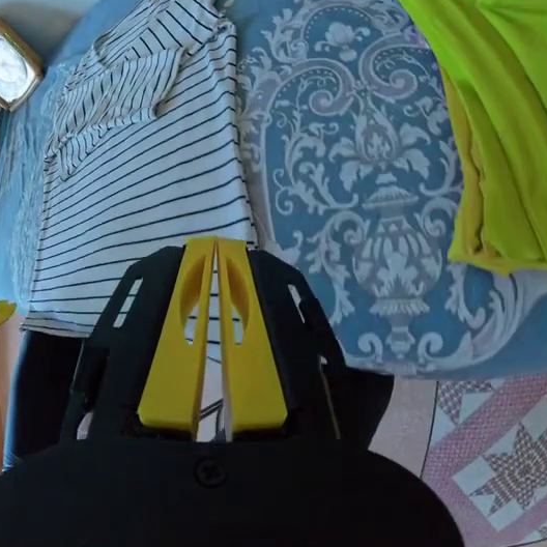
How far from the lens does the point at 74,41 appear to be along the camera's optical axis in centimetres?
81.2

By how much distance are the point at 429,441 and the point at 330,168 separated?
1.032 m

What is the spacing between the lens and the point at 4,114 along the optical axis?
1120 millimetres

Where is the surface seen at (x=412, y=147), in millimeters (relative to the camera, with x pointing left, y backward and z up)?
(-171, -309, 143)

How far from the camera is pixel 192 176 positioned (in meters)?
0.445

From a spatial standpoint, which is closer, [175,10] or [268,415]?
[268,415]

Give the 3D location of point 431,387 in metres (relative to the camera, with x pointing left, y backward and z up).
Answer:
(-0.560, -0.908, -0.394)

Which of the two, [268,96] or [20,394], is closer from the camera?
[268,96]

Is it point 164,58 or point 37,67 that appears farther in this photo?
point 37,67

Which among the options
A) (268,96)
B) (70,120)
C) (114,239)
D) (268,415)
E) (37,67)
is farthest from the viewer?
(37,67)

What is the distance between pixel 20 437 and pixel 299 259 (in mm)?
769

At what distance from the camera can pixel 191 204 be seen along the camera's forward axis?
437 mm

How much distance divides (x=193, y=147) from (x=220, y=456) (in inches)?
19.23

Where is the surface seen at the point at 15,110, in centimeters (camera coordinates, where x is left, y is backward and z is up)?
(152.1, -109.5, 98.8)

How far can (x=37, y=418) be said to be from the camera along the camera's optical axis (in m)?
0.500

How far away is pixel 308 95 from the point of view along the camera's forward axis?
14.60 inches

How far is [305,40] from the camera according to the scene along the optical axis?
14.78 inches

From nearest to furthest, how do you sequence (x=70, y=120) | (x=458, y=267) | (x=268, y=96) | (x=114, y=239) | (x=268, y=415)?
(x=268, y=415) < (x=458, y=267) < (x=268, y=96) < (x=114, y=239) < (x=70, y=120)

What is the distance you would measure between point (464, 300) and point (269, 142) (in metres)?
0.320

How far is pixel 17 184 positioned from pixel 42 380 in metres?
0.971

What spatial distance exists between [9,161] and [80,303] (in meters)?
1.256

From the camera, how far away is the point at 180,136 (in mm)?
467

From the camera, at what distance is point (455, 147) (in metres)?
0.287
